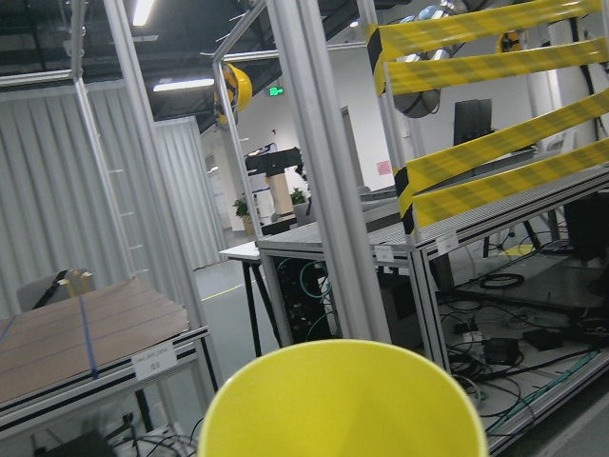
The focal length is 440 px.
the point at <86, 396> distance from viewpoint:
83 centimetres.
the point at <374, 338> distance from viewpoint:
38 centimetres.
the point at <509, 22> distance from viewpoint:
146 centimetres.
the point at <476, 193> distance from viewpoint:
138 centimetres.
the point at <526, 373> distance from viewpoint:
175 centimetres.
the point at <416, 187> distance from viewpoint:
126 centimetres.
the point at <444, 190> depth estimate:
131 centimetres.
dist the point at <374, 338> to the point at <86, 396>:
68 centimetres.
